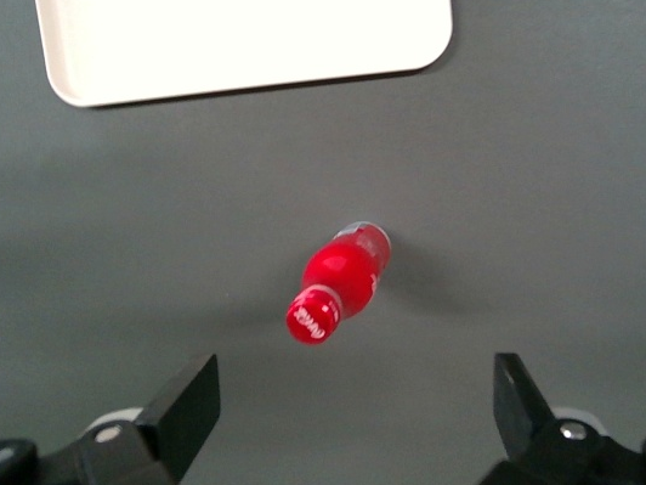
<question>You're looking through the wrist camera. How would you move to aim straight at the pale cream tray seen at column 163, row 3? Reply in plain English.</question>
<answer>You'd go 19.2 cm to the left and 19.9 cm up.</answer>
<question>For alignment with the bottle, what lateral step should the arm take? Reply in plain English.</question>
<answer>Roughly 1.6 cm to the left.</answer>
<question>how far do the fingers have to go forward to get to the bottle
Reply in plain English.</question>
<answer>14.4 cm ahead.</answer>
<question>Along the gripper's pointing direction, how far is the fingertip plane from the pale cream tray? Reply in plain English.</question>
<answer>29.7 cm along the approach axis.</answer>
